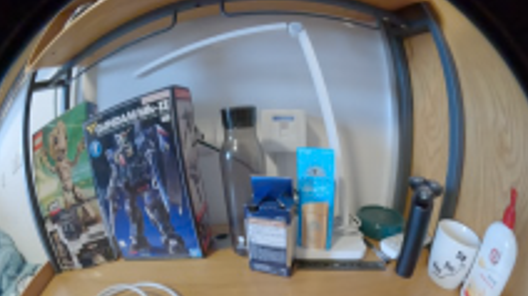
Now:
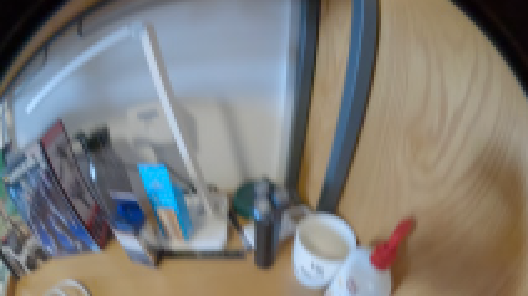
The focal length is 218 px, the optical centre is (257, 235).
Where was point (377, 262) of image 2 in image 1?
[508, 219]
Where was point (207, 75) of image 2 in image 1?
[331, 98]
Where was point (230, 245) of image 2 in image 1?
[367, 256]
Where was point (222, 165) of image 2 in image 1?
hidden
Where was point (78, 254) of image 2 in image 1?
[165, 257]
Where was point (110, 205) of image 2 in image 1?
[242, 194]
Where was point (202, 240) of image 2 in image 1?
[342, 249]
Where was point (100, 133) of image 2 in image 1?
[249, 109]
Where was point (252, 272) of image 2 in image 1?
[397, 280]
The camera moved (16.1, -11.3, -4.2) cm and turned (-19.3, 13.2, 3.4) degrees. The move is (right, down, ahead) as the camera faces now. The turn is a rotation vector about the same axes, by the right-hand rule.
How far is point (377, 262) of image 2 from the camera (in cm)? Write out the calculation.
In image 1: (508, 219)
Lens distortion: too large to triangulate
Depth by eye: about 20.4 cm
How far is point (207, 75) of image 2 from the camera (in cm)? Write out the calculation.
In image 1: (331, 98)
Lens distortion: too large to triangulate
Depth by eye: about 33.8 cm
